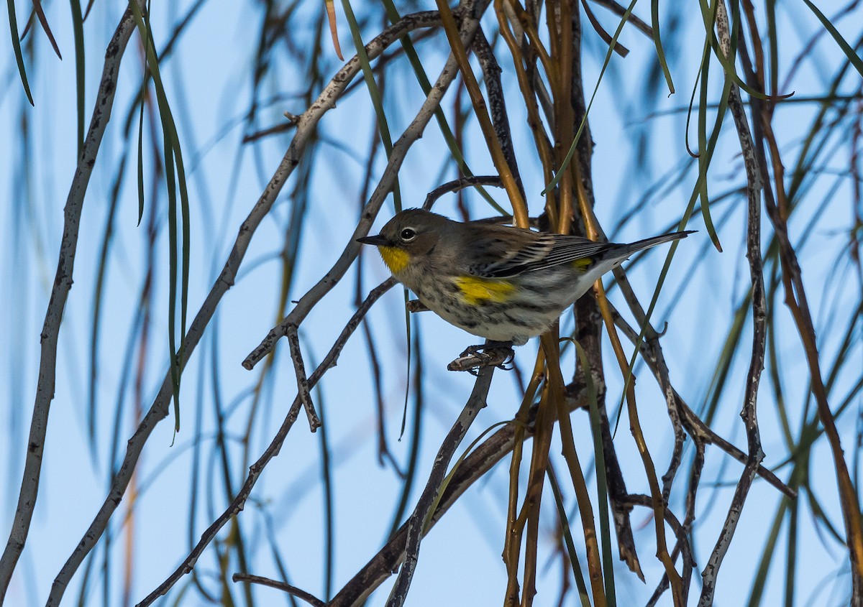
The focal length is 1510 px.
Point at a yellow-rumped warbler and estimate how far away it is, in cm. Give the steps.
Location: (495, 271)
Edge pixels: (359, 240), (683, 237)
Span in the image = √((683 − 359)² + (240 − 237)²) = 324 px
Actual span ≈ 12.6 cm
Distance from the camera = focal length × actual span / span in the image = 1510 × 12.6 / 324 = 58.7 cm
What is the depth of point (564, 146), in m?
0.47
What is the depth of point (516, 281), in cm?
59.0
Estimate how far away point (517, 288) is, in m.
0.58
